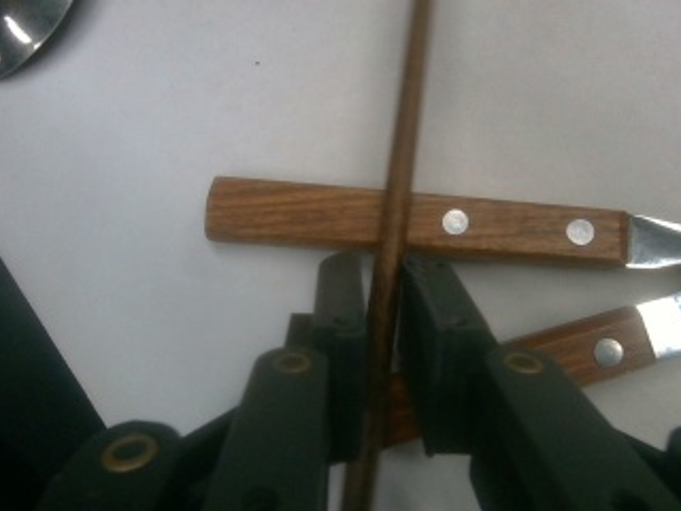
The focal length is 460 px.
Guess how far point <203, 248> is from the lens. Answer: 0.124 m, roughly.
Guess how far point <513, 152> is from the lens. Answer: 0.119 m, roughly.
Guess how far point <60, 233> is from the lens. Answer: 0.130 m, roughly.
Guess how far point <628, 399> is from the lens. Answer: 0.107 m, roughly.
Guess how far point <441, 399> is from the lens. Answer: 0.070 m, roughly.
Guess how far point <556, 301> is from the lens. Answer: 0.112 m, roughly.
